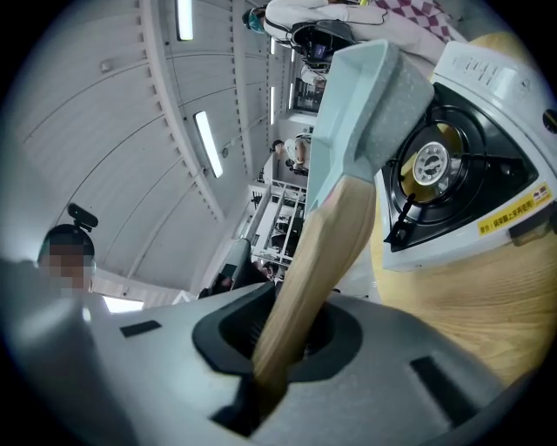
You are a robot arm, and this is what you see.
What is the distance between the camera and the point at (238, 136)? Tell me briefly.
About 2.89 metres from the camera.
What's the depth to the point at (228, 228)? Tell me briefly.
3.37 metres from the camera.
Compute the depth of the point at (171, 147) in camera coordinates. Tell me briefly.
1.45 metres.
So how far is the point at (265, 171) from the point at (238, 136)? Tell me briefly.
I'd say 2.12 metres.
